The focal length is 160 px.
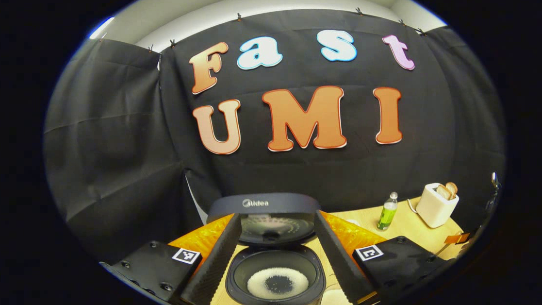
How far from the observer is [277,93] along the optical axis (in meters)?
0.643

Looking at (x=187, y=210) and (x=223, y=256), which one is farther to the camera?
(x=187, y=210)

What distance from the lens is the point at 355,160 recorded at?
0.635 meters

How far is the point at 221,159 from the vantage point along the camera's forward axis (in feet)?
2.816

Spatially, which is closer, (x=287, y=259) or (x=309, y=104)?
(x=287, y=259)

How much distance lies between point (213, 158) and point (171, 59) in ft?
2.979

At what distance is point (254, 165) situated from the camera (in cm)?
79.4

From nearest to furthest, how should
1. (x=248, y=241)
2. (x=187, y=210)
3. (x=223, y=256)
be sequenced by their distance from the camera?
(x=223, y=256), (x=248, y=241), (x=187, y=210)

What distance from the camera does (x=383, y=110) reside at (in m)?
0.537

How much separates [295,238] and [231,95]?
74.0cm

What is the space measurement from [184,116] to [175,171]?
1.353ft

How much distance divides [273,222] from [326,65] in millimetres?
703

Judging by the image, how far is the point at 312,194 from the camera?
0.743 metres

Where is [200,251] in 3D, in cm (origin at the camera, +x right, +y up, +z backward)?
(-4.6, -7.4, -7.4)

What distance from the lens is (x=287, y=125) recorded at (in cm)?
67.3

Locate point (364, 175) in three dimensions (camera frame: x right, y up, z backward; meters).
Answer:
(0.450, -0.128, -0.642)

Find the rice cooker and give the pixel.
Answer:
(275, 275)

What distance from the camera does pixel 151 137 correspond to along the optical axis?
28.04 inches
